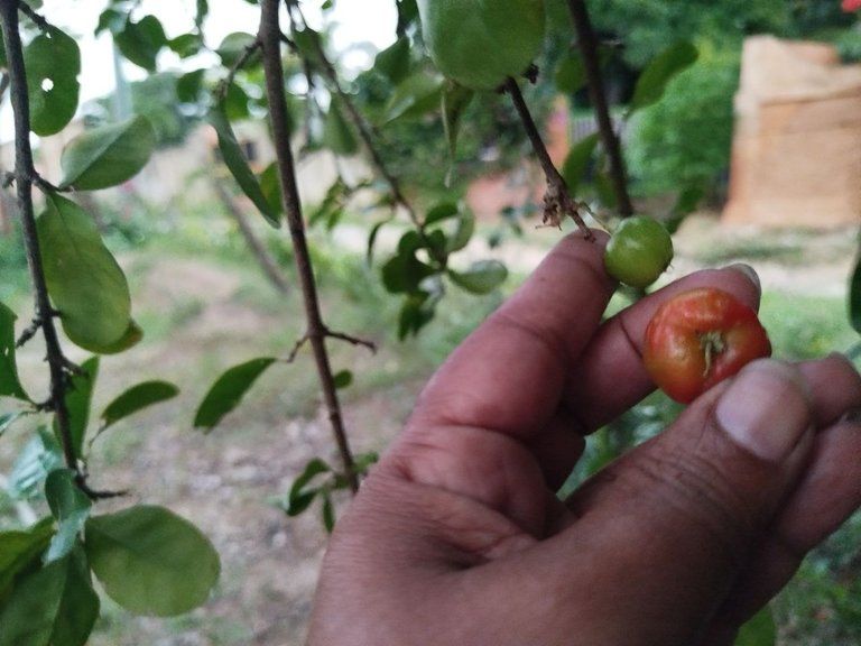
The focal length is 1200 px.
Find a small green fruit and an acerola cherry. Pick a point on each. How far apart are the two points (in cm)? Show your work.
Small green fruit: pixel (638, 251), depth ≈ 21.2 cm
Acerola cherry: pixel (701, 341), depth ≈ 21.7 cm
Difference in the image plane ≈ 2.0 cm
Depth difference = 21.7 - 21.2 = 0.5 cm
Total distance = √(difference in the image plane² + depth difference²) = √(2.0² + 0.5²) = 2.1 cm
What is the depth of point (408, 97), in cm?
26.0
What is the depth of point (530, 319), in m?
0.252
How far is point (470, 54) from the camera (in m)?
0.174
